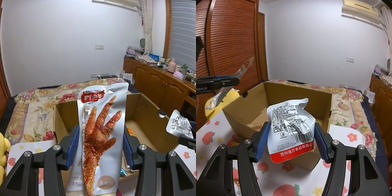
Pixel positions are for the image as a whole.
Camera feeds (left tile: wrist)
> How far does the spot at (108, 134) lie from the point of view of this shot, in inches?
The spot at (108, 134) sits 3.6 in from the camera.
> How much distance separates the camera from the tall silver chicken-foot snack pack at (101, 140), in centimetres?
The camera is separated from the tall silver chicken-foot snack pack at (101, 140) by 9.0 cm.
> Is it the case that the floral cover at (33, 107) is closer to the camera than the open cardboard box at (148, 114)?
No
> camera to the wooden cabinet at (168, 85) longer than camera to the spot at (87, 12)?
No
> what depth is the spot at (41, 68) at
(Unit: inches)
The camera is separated from the spot at (41, 68) by 66.0 in.
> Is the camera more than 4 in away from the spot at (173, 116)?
Yes
